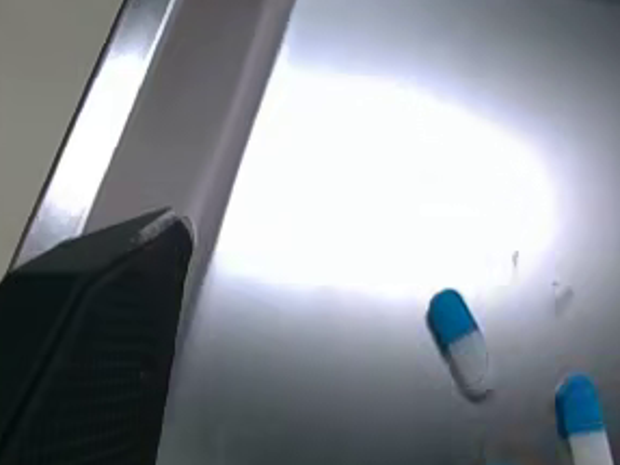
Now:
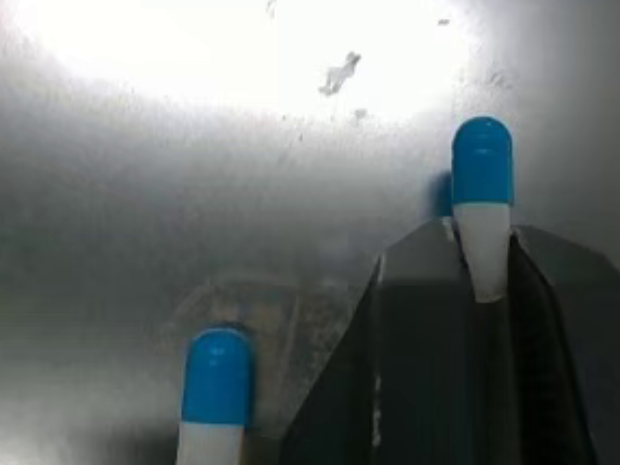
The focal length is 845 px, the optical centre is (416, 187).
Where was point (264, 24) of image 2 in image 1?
[509, 276]
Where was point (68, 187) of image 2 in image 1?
[390, 379]
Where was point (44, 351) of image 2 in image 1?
out of view
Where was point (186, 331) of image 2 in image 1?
out of view
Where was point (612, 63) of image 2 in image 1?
out of view
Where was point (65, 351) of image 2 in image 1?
out of view
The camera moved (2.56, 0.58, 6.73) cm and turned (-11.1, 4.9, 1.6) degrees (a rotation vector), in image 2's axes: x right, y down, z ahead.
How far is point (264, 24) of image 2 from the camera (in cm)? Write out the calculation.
In image 1: (509, 276)
Lens distortion: small
Corrected for the turn = (509, 276) rotated by (11.1, -4.9, -1.6) degrees = (436, 110)
Shift in x = 436 - 264 = 172 px
Pixels from centre = 436 - 416 = 20 px
Depth = (focal length · move right - pixels from centre · move ahead) / shift = (845 · 2.56 - 20 · 6.73) / 172 = (2163.2 - 134.6) / 172 = 2028.6 / 172 = 11.8 cm
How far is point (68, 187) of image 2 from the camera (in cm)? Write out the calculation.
In image 1: (390, 379)
Lens distortion: small
Corrected for the turn = (390, 379) rotated by (11.1, -4.9, -1.6) degrees = (322, 214)
Shift in x = 322 - 68 = 254 px
Pixels from centre = 322 - 416 = -94 px
Depth = (focal length · move right - pixels from centre · move ahead) / shift = (845 · 2.56 - (-94) · 6.73) / 254 = (2163.2 - (-632.62)) / 254 = 2795.82 / 254 = 11.0 cm
